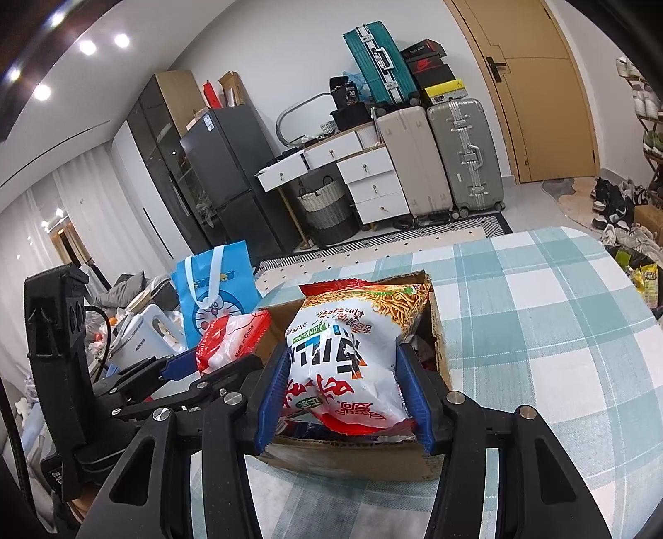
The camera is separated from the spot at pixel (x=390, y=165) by 151.5 cm.
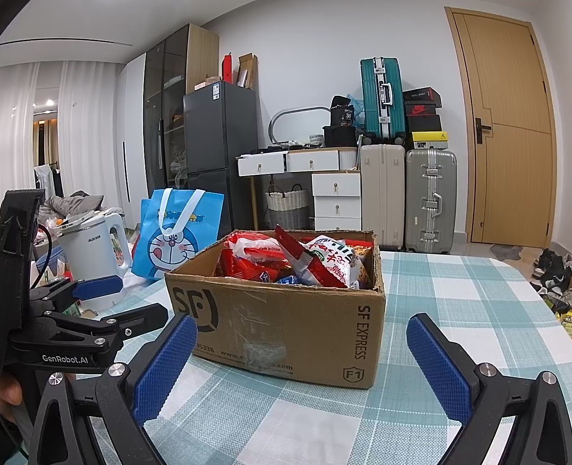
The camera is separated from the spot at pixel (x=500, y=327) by 22.2 cm.
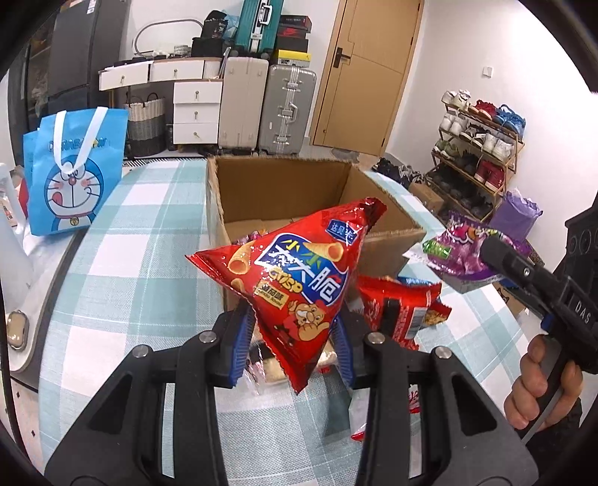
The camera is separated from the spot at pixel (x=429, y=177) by 173.4 cm.
